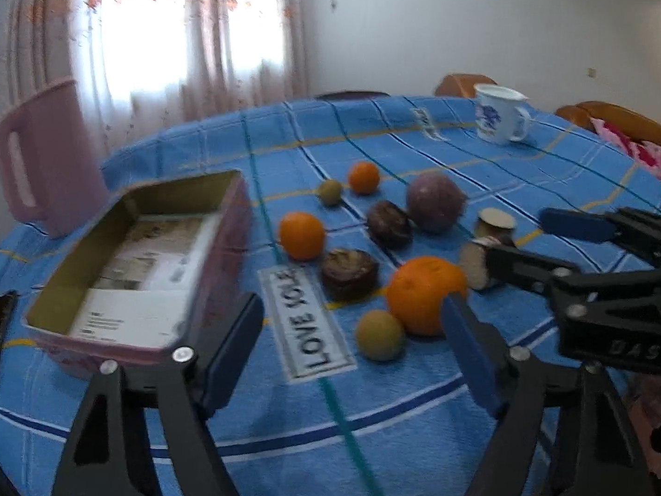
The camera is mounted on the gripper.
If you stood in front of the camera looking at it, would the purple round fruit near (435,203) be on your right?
no
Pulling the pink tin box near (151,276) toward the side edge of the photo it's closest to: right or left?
left
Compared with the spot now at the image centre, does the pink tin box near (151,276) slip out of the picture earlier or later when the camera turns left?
later
